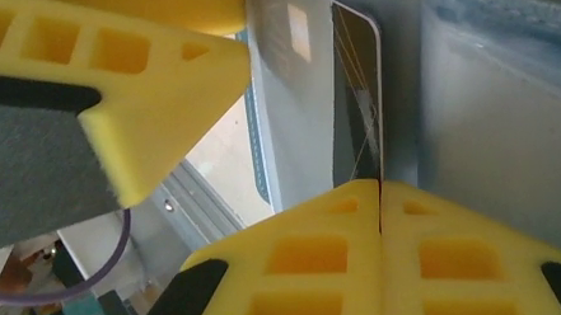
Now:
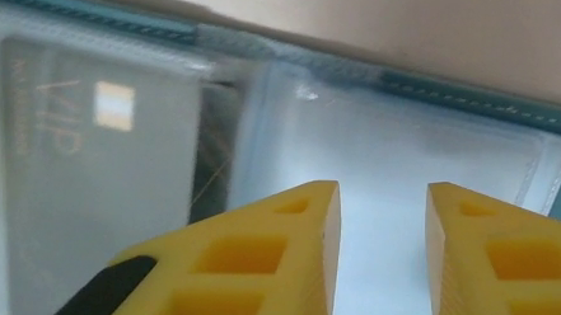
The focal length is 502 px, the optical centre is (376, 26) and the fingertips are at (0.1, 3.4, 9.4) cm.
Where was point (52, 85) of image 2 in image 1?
[267, 7]
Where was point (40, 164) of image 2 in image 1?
[273, 82]
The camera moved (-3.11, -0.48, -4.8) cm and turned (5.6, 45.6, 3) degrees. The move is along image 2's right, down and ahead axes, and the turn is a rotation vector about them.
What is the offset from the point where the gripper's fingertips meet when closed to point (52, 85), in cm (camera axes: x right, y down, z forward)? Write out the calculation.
In image 1: (267, 7)
Lens distortion: small
Without the rotation = (267, 7) rotated by (-5.6, -45.6, -3) degrees = (-425, 92)
Shift in x = -425 - 52 = -477 px
Pixels from centre = -425 - 376 = -801 px
Depth = (focal length · move right - pixels from centre · move ahead) / shift = (502 · (-3.11) - (-801) · (-4.8)) / (-477) = (-1561.22 - 3844.8) / (-477) = -5406.02 / (-477) = 11.3 cm
Right of the camera = (x - centre x) · depth / focal length = (52 - 376) · 11.3 / 502 = -7.3 cm
Down from the camera = (y - centre y) · depth / focal length = (85 - 26) · 11.3 / 502 = 1.3 cm
Offset = (right, down, depth) - fingertips = (-7.3, 1.3, 11.3) - (0.1, 3.4, 9.4) = (-7.4, -2.1, 1.9) cm
Is that point where the fingertips would close? no
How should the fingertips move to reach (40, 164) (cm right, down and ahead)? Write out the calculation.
In image 1: (273, 82)
Lens distortion: small
Without the rotation = (273, 82) rotated by (-5.6, -45.6, -3) degrees = (-407, 230)
Shift in x = -407 - 40 = -447 px
Pixels from centre = -407 - 376 = -783 px
Depth = (focal length · move right - pixels from centre · move ahead) / shift = (502 · (-3.11) - (-783) · (-4.8)) / (-447) = (-1561.22 - 3758.4) / (-447) = -5319.62 / (-447) = 11.9 cm
Right of the camera = (x - centre x) · depth / focal length = (40 - 376) · 11.9 / 502 = -8.0 cm
Down from the camera = (y - centre y) · depth / focal length = (164 - 26) · 11.9 / 502 = 3.3 cm
Offset = (right, down, depth) - fingertips = (-8.0, 3.3, 11.9) - (0.1, 3.4, 9.4) = (-8.1, -0.1, 2.5) cm
Is that point where the fingertips would close? no
